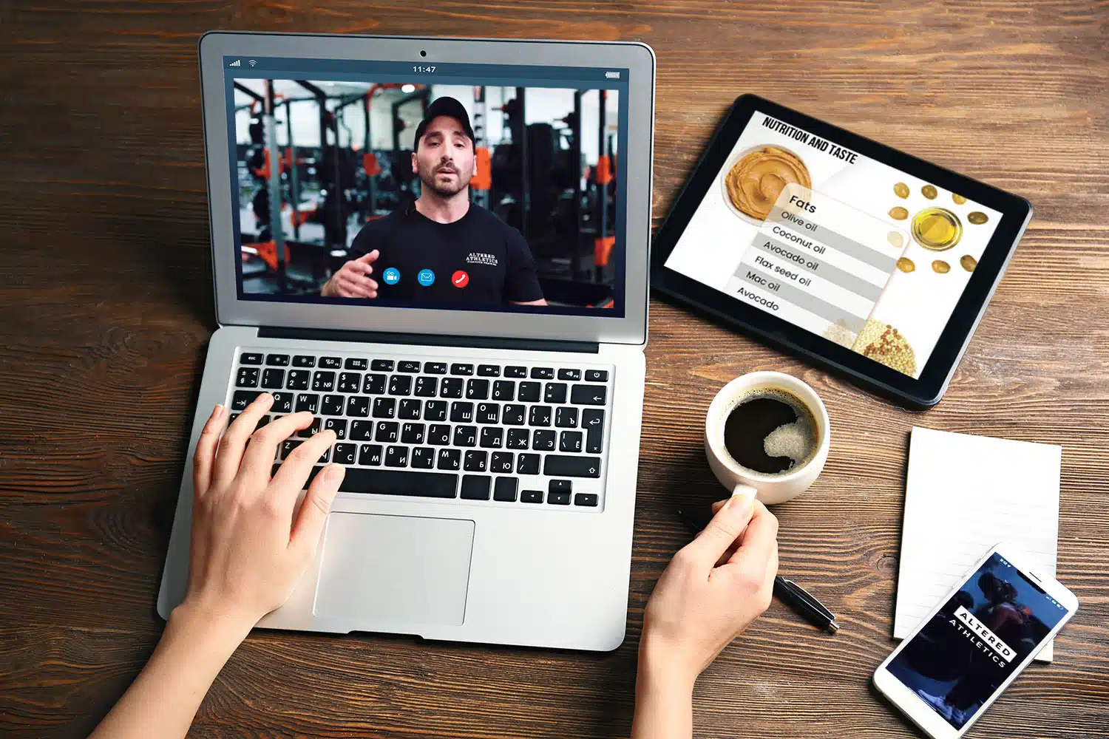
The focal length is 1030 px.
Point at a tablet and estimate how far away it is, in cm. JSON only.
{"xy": [838, 248], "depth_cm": 80.0}
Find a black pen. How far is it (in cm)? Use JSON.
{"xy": [784, 588], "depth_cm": 72.0}
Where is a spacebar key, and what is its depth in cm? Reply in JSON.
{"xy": [398, 482], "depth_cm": 73.6}
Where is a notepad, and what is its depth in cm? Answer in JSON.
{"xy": [971, 513], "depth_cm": 72.9}
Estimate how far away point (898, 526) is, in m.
0.736
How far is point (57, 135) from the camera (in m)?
0.887
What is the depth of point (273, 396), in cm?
75.8
